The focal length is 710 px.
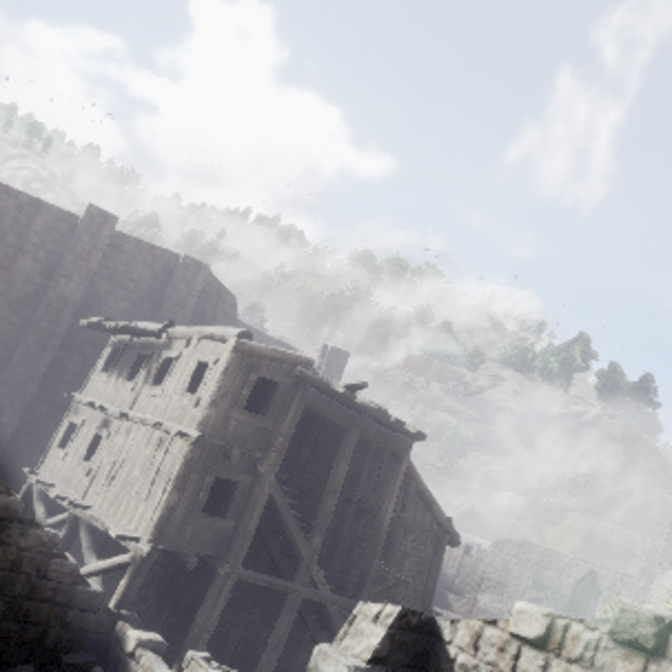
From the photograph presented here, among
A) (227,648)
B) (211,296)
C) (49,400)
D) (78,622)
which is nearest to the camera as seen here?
(78,622)

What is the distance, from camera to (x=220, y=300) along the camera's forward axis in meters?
35.0

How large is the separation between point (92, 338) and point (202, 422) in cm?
1568

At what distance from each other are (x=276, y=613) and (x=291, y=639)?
3.82 ft

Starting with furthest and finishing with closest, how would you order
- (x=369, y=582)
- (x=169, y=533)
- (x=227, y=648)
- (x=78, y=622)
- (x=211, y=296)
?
(x=211, y=296) → (x=227, y=648) → (x=369, y=582) → (x=169, y=533) → (x=78, y=622)

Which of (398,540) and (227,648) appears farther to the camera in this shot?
(398,540)

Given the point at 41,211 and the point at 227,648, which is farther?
the point at 41,211

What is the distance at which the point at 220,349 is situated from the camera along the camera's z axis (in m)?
19.9

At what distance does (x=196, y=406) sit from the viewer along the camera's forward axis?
759 inches

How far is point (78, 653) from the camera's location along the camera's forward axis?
16488 mm

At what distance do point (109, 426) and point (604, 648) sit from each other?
58.9 feet

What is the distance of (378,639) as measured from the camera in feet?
31.5

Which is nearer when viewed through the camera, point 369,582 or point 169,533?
point 169,533

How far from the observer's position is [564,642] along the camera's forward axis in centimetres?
854

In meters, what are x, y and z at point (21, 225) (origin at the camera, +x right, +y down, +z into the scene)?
(-12.46, -4.41, 31.92)

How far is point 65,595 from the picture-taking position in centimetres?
1650

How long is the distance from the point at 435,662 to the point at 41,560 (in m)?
9.82

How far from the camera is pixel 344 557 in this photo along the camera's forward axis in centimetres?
2393

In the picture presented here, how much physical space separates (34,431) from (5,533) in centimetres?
1681

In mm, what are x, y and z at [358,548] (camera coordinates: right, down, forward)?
(912, 7352, 24253)

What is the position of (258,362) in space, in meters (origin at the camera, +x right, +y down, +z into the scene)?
(-1.91, 0.78, 19.69)

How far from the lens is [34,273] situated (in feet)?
105

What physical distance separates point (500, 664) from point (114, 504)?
13.6 meters
